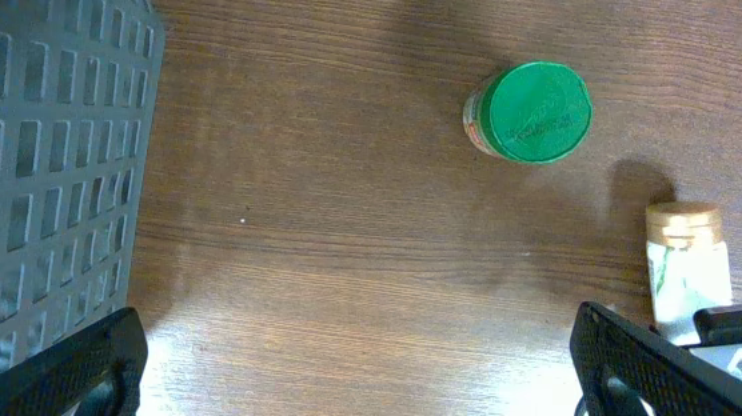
1. Current distance from fingertips to the jar at pixel x=687, y=248 (centimetres)?
33.7 cm
2. Current distance from fingertips to the green lid (centimetres)?
22.8 cm
3. Current distance from fingertips to the grey basket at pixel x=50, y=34 (centimetres)?
21.6 cm
